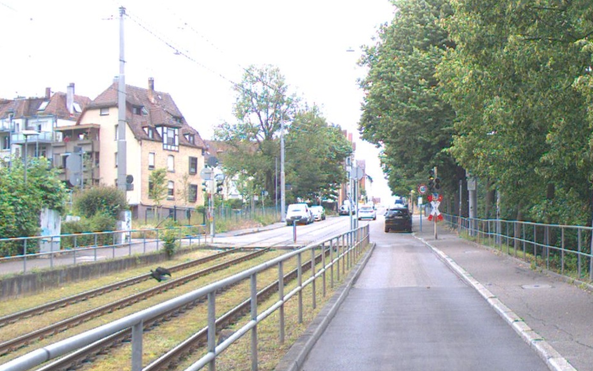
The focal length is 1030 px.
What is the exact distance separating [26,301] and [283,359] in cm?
1773

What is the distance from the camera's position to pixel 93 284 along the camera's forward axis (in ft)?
102

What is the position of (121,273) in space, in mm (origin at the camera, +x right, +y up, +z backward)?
(-5792, -2814, -35393)

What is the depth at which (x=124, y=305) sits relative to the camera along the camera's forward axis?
973 inches

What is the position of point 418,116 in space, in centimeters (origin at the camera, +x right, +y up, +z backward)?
(506, 273, -4241)

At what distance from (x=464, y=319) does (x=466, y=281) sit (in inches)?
298

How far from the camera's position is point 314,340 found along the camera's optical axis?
11.1 m

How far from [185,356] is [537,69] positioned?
7.13 metres

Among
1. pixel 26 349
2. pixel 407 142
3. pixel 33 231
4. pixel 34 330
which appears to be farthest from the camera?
pixel 407 142

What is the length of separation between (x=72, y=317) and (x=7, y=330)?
1960mm

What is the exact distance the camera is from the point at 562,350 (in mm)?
10110

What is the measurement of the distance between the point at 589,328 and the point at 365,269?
48.7 feet

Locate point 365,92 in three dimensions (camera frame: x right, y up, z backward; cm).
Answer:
(442, 562, -6518)

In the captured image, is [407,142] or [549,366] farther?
[407,142]

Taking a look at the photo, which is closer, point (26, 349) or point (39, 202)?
point (26, 349)

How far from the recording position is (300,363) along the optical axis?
30.8ft

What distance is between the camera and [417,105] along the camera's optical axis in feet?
137

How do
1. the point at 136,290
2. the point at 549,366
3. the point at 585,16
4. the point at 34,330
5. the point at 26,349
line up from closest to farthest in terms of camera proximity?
the point at 549,366
the point at 585,16
the point at 26,349
the point at 34,330
the point at 136,290

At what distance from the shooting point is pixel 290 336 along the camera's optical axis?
1158 centimetres

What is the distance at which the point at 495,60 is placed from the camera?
15.3 metres

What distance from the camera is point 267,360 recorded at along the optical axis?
9731 mm

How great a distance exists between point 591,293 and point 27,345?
9775mm

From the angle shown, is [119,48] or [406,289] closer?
[406,289]
